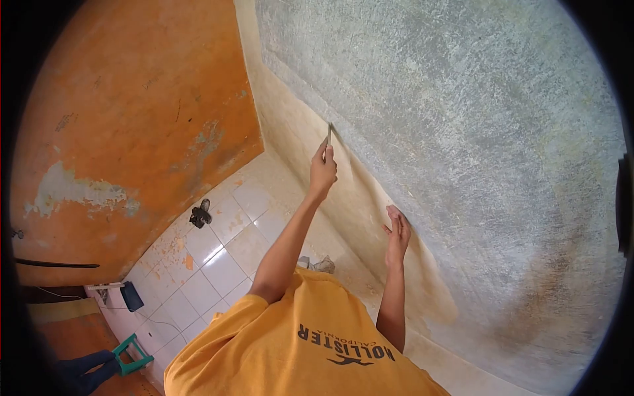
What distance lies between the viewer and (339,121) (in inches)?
19.69

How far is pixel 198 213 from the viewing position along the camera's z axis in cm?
146.6

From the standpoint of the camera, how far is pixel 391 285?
458 mm

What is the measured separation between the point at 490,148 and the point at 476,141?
0.024m

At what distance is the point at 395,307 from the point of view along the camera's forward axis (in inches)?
16.93

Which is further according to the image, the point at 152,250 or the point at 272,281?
the point at 152,250

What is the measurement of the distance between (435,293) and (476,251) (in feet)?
1.395

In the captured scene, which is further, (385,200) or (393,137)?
(385,200)

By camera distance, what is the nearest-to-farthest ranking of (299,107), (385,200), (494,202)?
(494,202) < (385,200) < (299,107)

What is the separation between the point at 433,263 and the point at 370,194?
304 millimetres

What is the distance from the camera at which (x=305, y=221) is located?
1.472ft

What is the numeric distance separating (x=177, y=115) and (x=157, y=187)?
0.529 metres

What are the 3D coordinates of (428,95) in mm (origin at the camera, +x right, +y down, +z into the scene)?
(159, -163, 239)

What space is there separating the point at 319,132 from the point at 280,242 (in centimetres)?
39.2

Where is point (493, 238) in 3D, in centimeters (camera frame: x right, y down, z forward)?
(31.9, 6.2, 27.4)

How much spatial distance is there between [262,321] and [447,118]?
419 millimetres

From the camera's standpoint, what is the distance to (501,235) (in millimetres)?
251

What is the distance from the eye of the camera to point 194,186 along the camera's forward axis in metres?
1.327

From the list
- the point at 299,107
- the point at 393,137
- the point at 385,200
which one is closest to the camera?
the point at 393,137

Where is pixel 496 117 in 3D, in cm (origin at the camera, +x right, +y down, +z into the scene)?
(21.9, -11.1, 16.4)

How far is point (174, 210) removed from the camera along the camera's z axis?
4.401ft

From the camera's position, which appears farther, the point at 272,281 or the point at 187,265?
the point at 187,265

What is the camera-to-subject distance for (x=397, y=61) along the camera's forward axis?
0.238 metres
